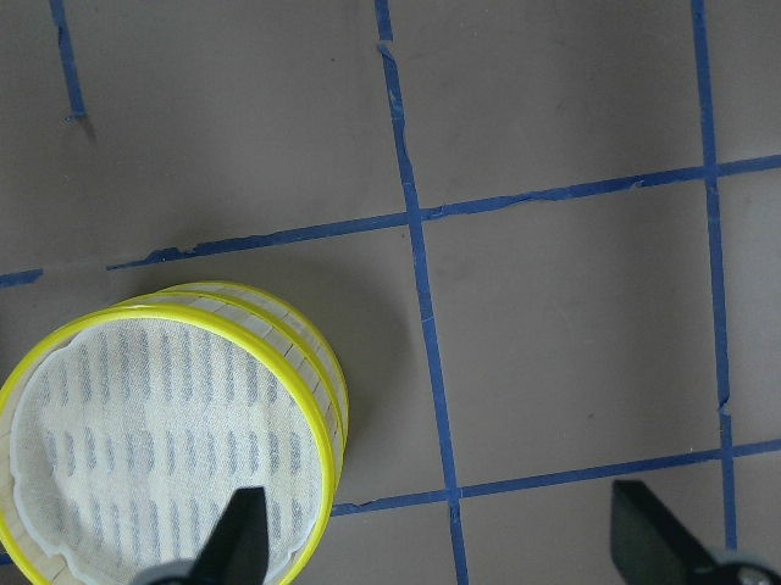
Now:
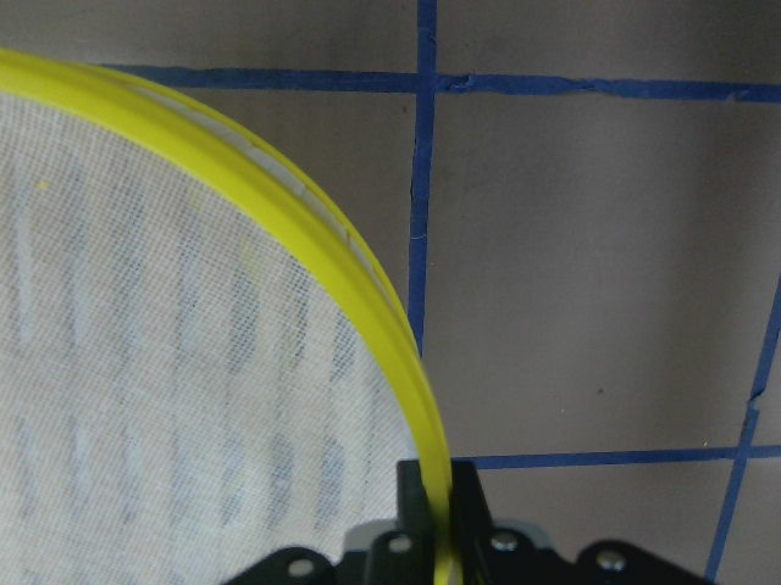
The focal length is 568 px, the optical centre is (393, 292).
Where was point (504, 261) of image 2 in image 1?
[493, 327]
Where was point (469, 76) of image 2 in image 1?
[441, 207]
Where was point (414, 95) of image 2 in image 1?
[407, 226]
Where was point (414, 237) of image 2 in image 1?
[424, 319]
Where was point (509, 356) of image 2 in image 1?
[512, 397]
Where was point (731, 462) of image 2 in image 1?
[719, 462]
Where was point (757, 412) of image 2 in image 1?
[728, 417]
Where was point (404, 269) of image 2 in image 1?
[421, 343]
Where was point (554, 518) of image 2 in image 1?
[579, 527]
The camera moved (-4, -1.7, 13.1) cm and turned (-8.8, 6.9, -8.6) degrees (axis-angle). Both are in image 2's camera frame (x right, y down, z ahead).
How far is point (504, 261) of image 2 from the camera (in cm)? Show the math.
Match in image 1: (493, 327)
Lens distortion: small
With the camera's turn undone = (493, 327) rotated by (8.8, -6.9, 8.6) degrees = (424, 249)
Disparity in x = 424 − 504 = -80 px
Pixels from centre = 424 − 393 = 31 px
Depth = (focal length × move right − pixels from centre × move ahead) ÷ disparity = (568 × (-4) − 31 × 13.1) ÷ (-80) = (-2272 − 406.1) ÷ (-80) = -2678.1 ÷ (-80) = 33.5 cm
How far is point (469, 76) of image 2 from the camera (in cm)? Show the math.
Match in image 1: (441, 207)
Lens distortion: small
With the camera's turn undone = (441, 207) rotated by (8.8, -6.9, 8.6) degrees = (392, 119)
Disparity in x = 392 − 469 = -77 px
Pixels from centre = 392 − 393 = -1 px
Depth = (focal length × move right − pixels from centre × move ahead) ÷ disparity = (568 × (-4) − (-1) × 13.1) ÷ (-77) = (-2272 − (-13.1)) ÷ (-77) = -2258.9 ÷ (-77) = 29.3 cm
